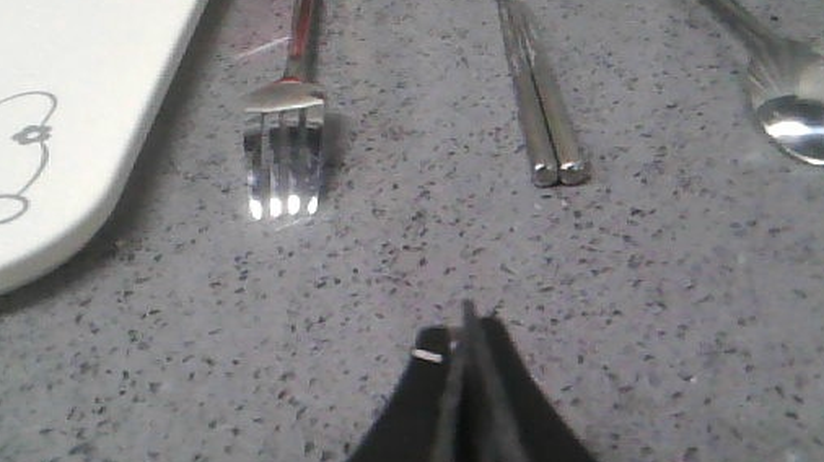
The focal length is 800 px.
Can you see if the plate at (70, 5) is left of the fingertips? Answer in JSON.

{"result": true}

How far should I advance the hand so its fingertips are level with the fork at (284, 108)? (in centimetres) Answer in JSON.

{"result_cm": 13}

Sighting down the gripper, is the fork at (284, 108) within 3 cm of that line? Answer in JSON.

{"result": false}

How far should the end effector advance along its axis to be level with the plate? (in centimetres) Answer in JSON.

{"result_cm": 23}

